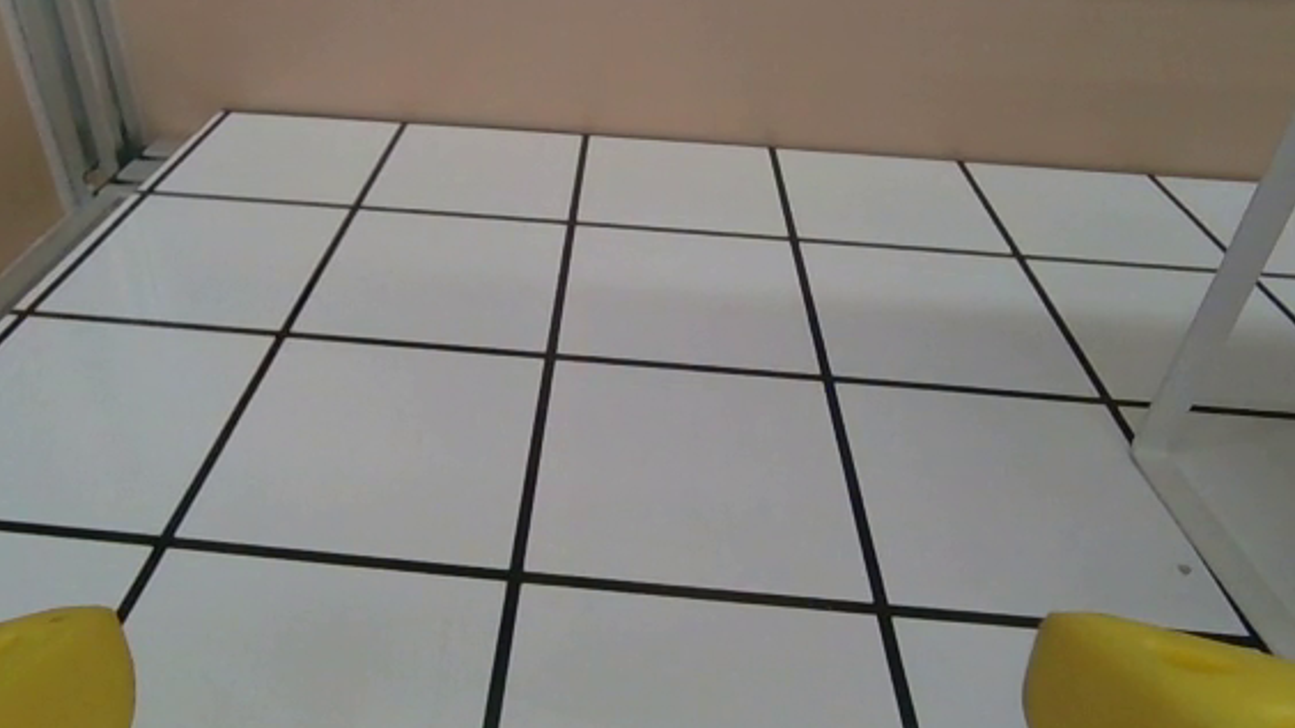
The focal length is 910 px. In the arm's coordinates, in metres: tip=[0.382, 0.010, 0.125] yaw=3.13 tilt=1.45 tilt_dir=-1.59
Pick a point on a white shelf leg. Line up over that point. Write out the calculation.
White shelf leg: pixel (1213, 320)
Where the gripper would land: below the picture
Gap right in the picture ≈ 0.192 m
Gap up in the picture ≈ 0.165 m
Picture right, in the arm's axes = (cos(yaw), sin(yaw)) = (cos(3.13), sin(3.13)) = (-1.000, 0.012)
Picture up, in the arm's axes = (-sin(yaw), cos(yaw)) = (-0.012, -1.000)
Move = gap right * picture right + gap up * picture up = 0.192 * (-1.000, 0.012) + 0.165 * (-0.012, -1.000) = (-0.194, -0.163) m
Goal = tip + move = (0.382, 0.010) + (-0.194, -0.163) = (0.188, -0.153) m
Distance to move = sqrt((-0.194)^2 + (-0.163)^2) = 0.253 m
Lined up before moving (within 0.02 m)? 0.253 >= 0.02, so no
